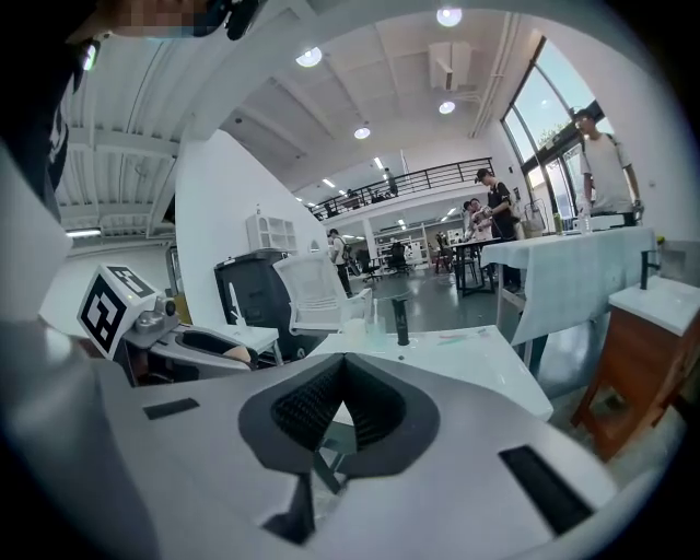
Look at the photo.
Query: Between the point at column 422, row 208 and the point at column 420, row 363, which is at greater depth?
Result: point at column 422, row 208
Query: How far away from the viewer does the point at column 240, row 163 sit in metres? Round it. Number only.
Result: 2.2
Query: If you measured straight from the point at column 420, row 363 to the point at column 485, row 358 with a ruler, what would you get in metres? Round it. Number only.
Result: 0.2
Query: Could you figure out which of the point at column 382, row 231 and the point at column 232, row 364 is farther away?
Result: point at column 382, row 231
